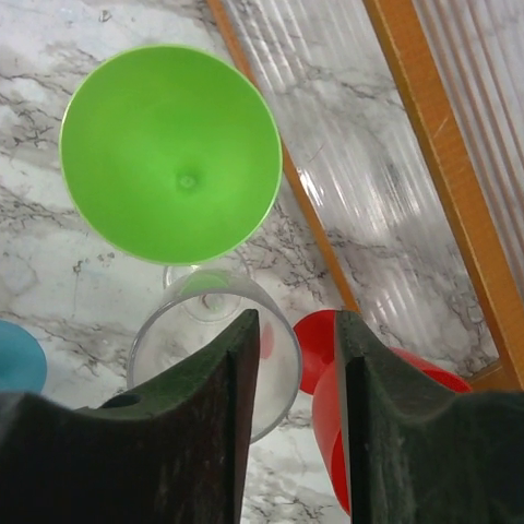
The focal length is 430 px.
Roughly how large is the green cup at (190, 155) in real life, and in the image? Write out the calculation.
True size ≈ 8.2 cm
Edges: (60, 155), (281, 155)
Apparent size = 281 - 60 = 221 px
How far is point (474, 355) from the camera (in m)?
0.404
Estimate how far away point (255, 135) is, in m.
0.193
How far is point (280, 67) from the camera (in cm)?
33.2
